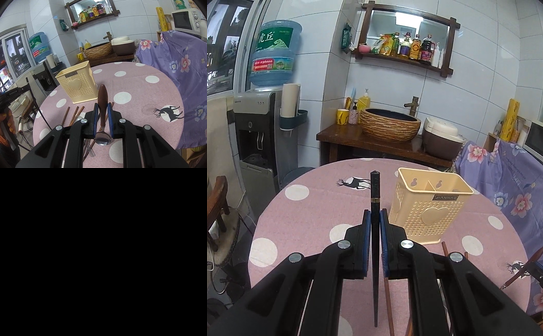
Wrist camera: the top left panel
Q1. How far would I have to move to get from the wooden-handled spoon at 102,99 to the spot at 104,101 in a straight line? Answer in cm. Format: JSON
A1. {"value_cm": 0.4}

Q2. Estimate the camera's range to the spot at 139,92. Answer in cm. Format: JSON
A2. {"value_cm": 31.0}

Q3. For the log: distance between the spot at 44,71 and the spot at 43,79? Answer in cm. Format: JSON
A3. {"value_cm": 19.8}

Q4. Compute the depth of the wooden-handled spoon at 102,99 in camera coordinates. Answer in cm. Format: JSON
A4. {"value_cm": 11.6}

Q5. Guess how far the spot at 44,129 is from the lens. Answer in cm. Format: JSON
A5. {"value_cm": 25.6}

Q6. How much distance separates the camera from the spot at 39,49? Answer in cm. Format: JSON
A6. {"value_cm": 72.0}

